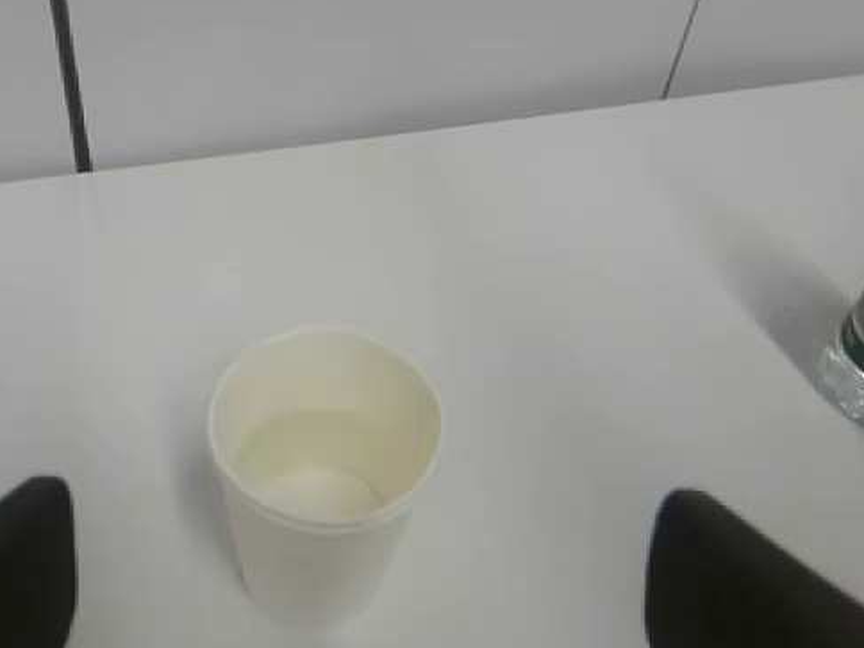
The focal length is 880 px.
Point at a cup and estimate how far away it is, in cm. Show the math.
Position in the image: (325, 422)
Endpoints: (249, 591), (366, 338)
Size in the image = √((366 - 249)² + (591 - 338)²) = 279 px
True size ≈ 8.9 cm
Depth = focal length × true size / size in the image = 880 × 8.9 / 279 = 28.1 cm
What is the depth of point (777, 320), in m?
0.418
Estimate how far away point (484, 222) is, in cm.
45.8
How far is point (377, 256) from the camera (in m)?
0.433
